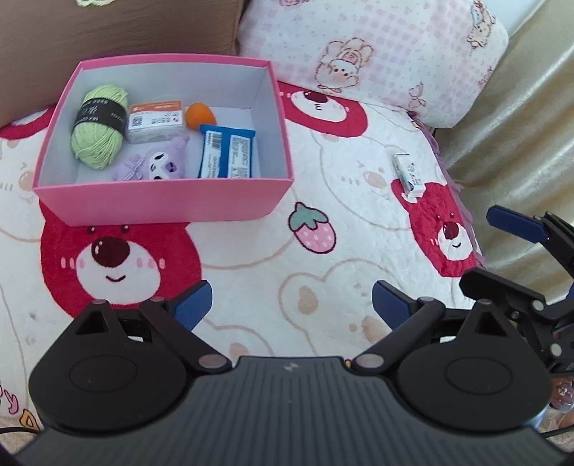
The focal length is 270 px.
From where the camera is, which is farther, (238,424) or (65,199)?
(65,199)

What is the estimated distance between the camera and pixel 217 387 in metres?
0.050

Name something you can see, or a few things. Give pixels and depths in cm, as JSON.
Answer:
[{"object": "purple plush", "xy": [158, 165], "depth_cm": 29.4}, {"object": "small orange-and-white pack", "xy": [156, 120], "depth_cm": 31.9}, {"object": "blue packet", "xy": [228, 151], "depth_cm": 35.2}, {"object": "small white packet", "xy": [407, 174], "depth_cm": 45.7}, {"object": "pink box", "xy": [161, 201], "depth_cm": 25.5}, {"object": "green yarn ball", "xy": [99, 125], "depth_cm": 25.4}]

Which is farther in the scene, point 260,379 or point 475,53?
point 475,53

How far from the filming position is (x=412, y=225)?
430 millimetres

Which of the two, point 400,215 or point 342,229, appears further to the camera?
point 400,215

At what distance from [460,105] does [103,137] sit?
0.775m

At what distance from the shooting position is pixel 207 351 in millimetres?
64

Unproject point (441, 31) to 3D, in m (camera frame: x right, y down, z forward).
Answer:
(0.307, -0.383, 0.372)

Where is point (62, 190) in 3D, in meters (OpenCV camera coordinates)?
(-0.218, -0.030, 0.187)

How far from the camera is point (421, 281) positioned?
390 mm

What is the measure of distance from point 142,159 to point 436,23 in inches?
22.43

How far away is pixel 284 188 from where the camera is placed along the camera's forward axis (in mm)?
279

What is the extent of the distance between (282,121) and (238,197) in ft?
0.333

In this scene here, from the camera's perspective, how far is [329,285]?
0.344m

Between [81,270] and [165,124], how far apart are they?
0.728 feet

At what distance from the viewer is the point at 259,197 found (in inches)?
11.42

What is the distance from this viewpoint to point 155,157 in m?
0.298
